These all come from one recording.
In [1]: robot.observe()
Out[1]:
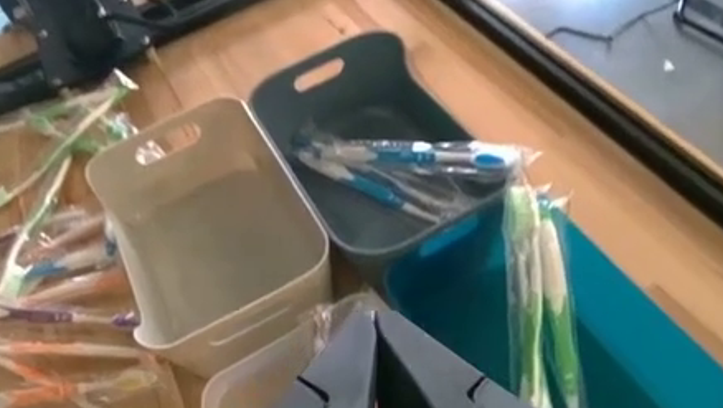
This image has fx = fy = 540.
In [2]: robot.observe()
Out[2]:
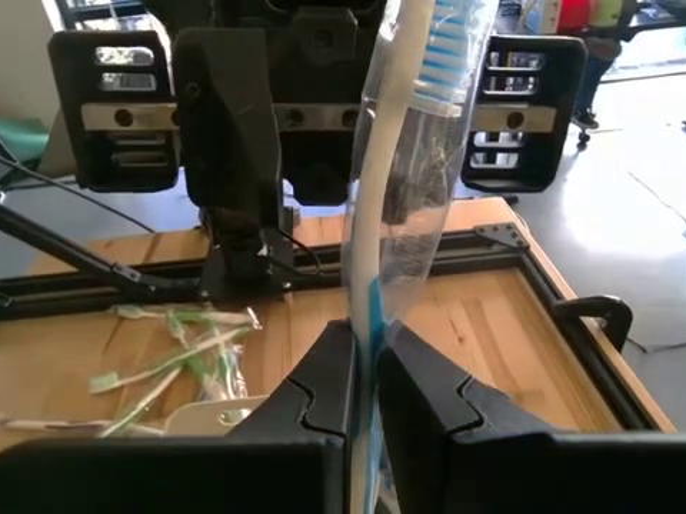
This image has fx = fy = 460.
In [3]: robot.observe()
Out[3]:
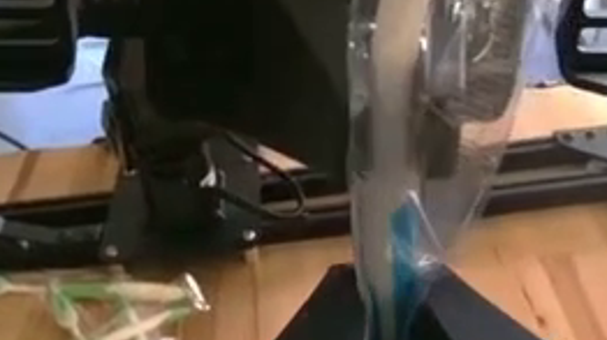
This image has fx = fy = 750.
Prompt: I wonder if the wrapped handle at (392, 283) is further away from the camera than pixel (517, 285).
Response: nope

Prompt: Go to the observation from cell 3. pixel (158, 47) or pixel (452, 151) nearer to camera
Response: I'd say pixel (452, 151).

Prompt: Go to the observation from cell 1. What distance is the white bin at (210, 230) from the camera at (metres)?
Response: Its depth is about 0.458 meters.

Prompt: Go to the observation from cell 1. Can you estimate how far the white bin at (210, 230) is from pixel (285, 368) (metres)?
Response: Roughly 0.177 meters in a straight line.

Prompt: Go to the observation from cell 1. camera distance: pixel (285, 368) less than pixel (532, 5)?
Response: yep

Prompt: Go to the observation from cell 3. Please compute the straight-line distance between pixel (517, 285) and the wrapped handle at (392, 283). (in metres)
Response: Around 0.468 meters.

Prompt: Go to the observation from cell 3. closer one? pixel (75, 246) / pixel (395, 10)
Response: Pixel (395, 10).

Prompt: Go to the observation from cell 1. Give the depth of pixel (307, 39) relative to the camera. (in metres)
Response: About 0.601 meters from the camera.

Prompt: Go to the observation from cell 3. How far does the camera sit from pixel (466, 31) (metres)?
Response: 0.091 meters.

